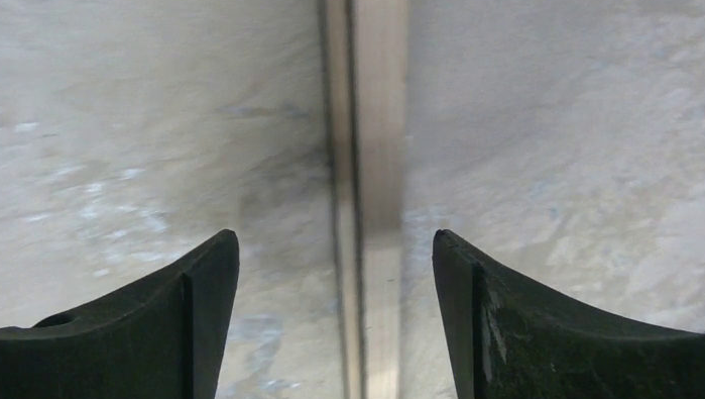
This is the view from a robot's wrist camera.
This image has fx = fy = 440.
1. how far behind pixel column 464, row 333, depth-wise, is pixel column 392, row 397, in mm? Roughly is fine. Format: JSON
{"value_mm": 115}
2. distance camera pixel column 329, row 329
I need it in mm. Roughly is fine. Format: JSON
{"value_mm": 193}
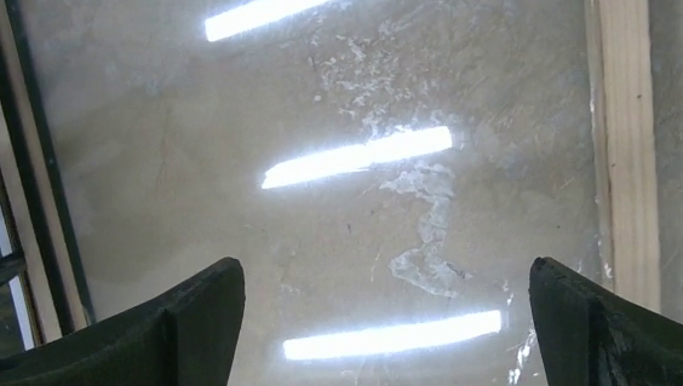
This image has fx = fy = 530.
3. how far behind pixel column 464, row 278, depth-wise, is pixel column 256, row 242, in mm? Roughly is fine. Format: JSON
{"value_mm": 48}
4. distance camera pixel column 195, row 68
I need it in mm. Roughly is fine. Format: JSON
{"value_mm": 266}
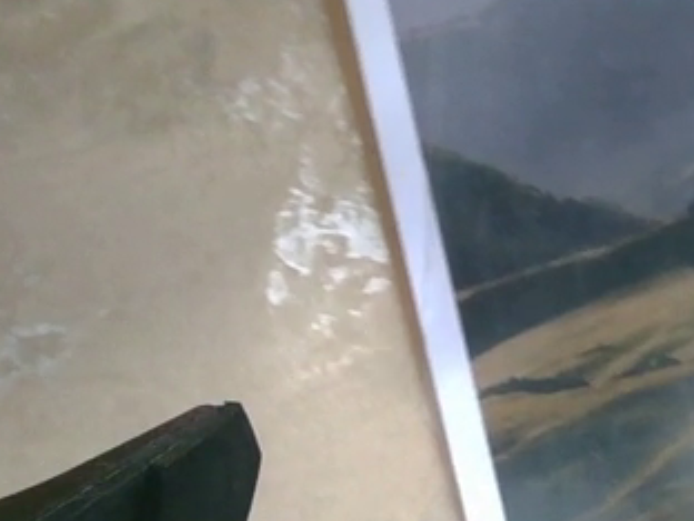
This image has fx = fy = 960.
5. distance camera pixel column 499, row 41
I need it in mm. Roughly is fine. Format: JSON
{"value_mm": 308}
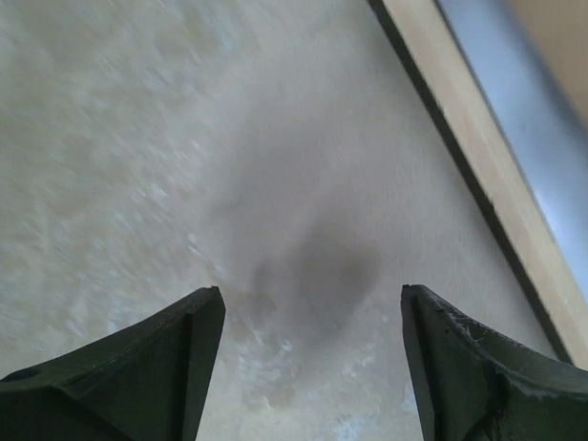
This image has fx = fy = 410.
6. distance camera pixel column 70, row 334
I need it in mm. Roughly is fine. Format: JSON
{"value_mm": 193}
